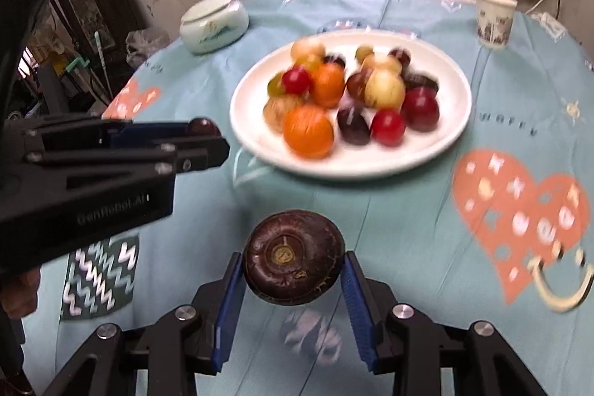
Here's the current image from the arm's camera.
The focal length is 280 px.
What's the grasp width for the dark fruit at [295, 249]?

4.0 cm

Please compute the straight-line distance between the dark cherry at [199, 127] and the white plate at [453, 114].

22.1 cm

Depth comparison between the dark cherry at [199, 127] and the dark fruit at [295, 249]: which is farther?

the dark cherry

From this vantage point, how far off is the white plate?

22.7 cm

